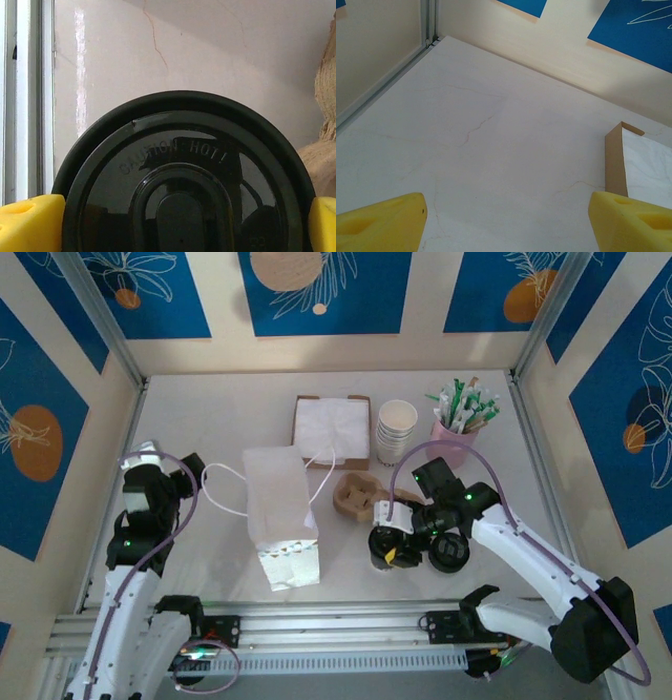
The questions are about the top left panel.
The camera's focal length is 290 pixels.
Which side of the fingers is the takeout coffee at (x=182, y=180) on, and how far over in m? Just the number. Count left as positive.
0.002

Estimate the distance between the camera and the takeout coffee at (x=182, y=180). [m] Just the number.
0.087

